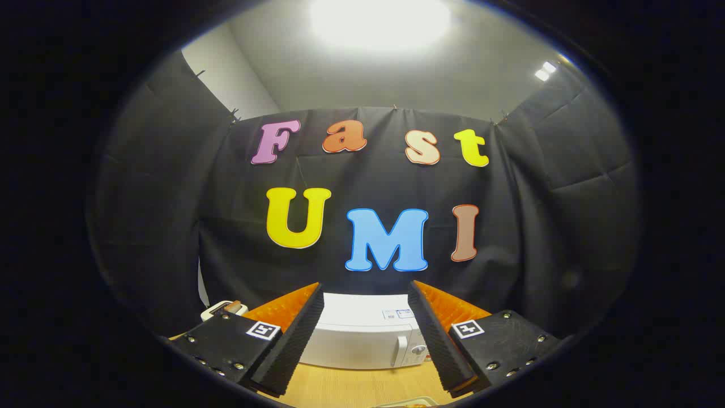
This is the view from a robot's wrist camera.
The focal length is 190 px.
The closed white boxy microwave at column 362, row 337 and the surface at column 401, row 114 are 114.6cm apart.
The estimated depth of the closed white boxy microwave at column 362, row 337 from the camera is 34.4cm.
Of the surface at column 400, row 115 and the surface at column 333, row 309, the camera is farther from the surface at column 400, row 115.
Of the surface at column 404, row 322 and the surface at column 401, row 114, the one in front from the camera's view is the surface at column 404, row 322.
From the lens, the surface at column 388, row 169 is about 79.4cm away.
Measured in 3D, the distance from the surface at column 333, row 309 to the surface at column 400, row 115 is 108.0cm.
